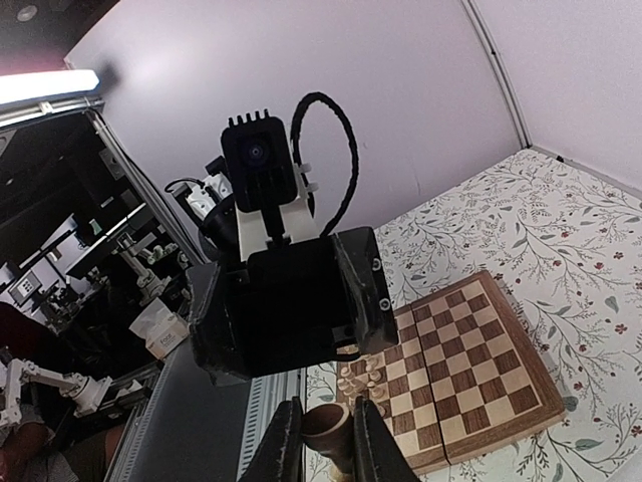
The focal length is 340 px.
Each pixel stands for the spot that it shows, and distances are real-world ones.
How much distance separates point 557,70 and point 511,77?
0.698ft

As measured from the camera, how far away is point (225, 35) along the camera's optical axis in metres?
0.728

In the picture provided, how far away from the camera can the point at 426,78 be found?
2.612 feet

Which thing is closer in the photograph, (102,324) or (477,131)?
(477,131)

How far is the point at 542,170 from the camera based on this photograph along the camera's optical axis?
2.258 ft

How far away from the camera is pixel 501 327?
16.36 inches

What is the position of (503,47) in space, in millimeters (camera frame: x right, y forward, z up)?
(458, 693, 484)

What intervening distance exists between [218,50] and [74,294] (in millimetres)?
3635

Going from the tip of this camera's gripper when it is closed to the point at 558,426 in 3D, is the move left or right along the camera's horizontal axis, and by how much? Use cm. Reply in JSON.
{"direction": "right", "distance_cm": 26.2}

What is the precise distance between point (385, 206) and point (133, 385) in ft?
2.987

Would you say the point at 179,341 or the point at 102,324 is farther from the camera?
the point at 102,324

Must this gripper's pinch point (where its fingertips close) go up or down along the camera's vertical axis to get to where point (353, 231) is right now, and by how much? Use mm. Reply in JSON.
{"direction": "up", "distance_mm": 56}

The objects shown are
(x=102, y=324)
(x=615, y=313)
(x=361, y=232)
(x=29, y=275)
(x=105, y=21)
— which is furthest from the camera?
(x=102, y=324)

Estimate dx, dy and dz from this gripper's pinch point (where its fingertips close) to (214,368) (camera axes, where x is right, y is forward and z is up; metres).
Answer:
(-0.042, 0.026, 0.004)

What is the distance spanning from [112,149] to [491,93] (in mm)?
1067

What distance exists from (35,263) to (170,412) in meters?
3.437

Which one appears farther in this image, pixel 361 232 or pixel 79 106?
pixel 79 106

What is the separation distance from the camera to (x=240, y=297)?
19.5 centimetres

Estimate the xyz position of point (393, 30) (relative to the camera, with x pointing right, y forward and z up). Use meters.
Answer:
(0.179, 0.740, 0.523)

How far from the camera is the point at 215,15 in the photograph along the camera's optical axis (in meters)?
0.702

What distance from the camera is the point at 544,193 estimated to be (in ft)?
2.038

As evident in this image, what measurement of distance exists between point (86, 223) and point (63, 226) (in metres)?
0.301

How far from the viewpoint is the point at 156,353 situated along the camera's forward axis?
0.922 metres

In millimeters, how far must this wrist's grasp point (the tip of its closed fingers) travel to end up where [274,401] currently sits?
535

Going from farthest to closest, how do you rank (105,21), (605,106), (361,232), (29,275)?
(29,275), (105,21), (605,106), (361,232)

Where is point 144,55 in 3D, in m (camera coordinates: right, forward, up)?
(-0.467, 0.731, 0.482)

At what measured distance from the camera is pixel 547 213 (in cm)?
56.9
